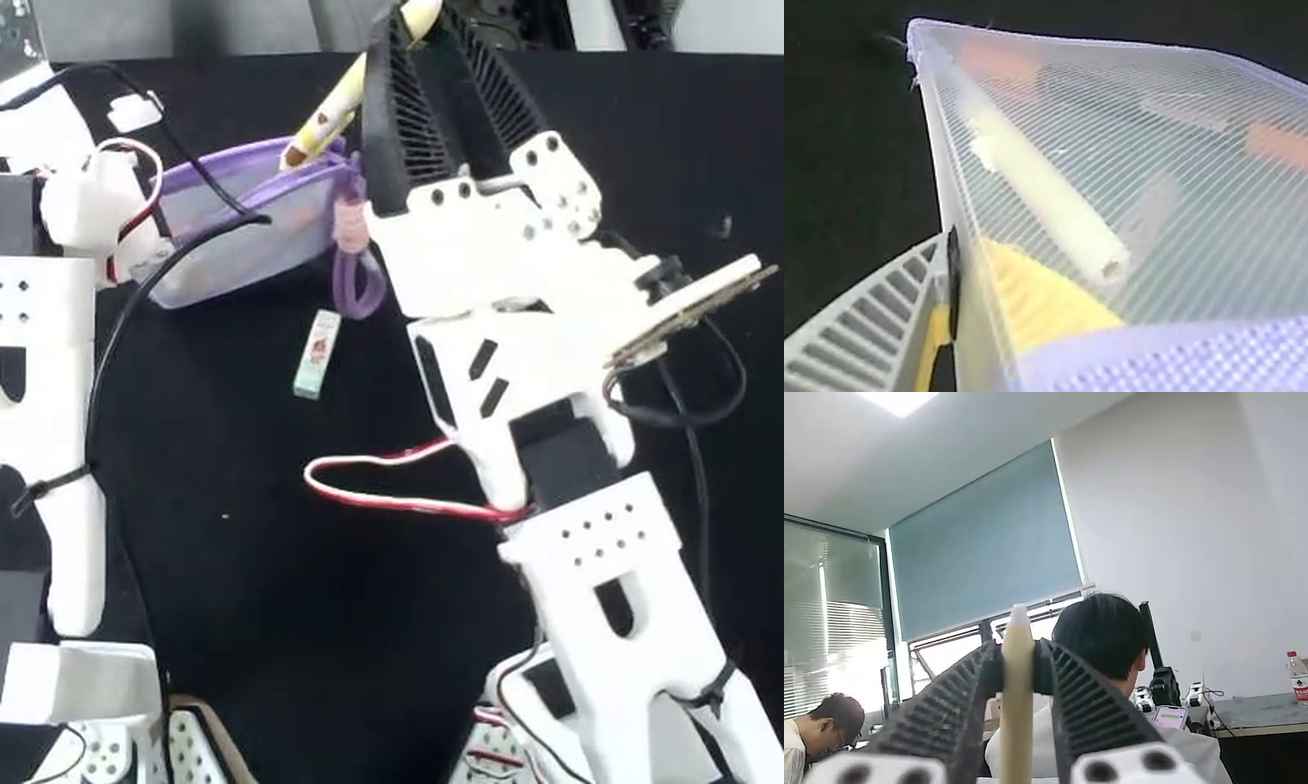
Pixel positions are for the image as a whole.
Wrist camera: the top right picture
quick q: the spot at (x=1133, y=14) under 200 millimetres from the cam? nope
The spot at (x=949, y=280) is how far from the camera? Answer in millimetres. 129
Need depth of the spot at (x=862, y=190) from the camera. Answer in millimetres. 318
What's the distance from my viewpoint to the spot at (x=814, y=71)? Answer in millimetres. 320
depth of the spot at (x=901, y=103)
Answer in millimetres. 324
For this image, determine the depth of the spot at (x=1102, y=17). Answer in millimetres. 353
